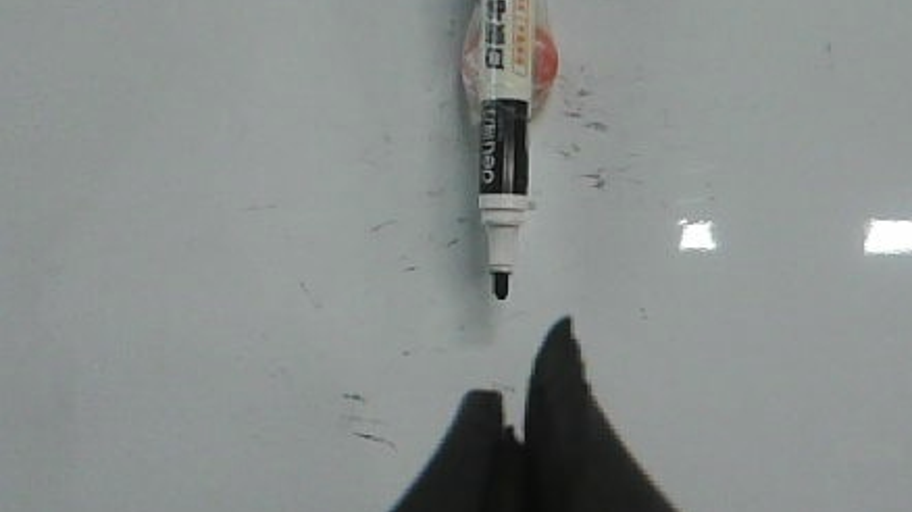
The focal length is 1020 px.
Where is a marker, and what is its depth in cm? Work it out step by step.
Location: (504, 65)
Edge pixels: (463, 62), (556, 62)
Apparent size = 556 - 463 = 93 px
Real size ≈ 2.9 cm
Distance = focal length * real size / apparent size = 1020 * 2.9 / 93 = 31.8 cm
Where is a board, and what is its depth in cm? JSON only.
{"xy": [113, 28], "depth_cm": 33.3}
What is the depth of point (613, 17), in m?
0.32
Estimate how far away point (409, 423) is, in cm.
31.7
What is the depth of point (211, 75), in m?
0.33
